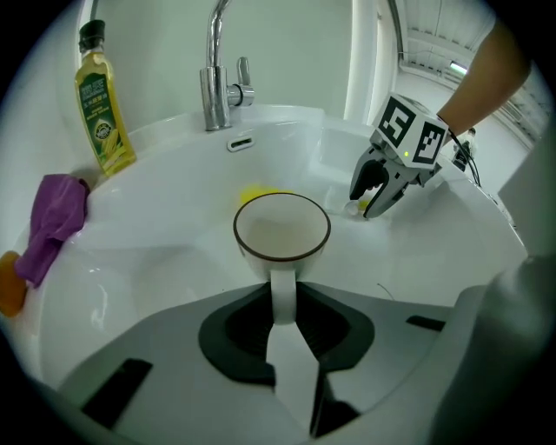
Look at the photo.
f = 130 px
The nearer to the camera, of the spot at pixel x=283, y=311 and the spot at pixel x=201, y=129, is the spot at pixel x=283, y=311.
From where the picture was taken, the spot at pixel x=260, y=116 is about 0.28 metres away.
Between the spot at pixel x=206, y=160 and the spot at pixel x=265, y=290, the greater distance from the camera belongs to the spot at pixel x=206, y=160.
The real-world distance between the spot at pixel x=201, y=129 and the spot at pixel x=265, y=290 is approximately 0.27 metres.
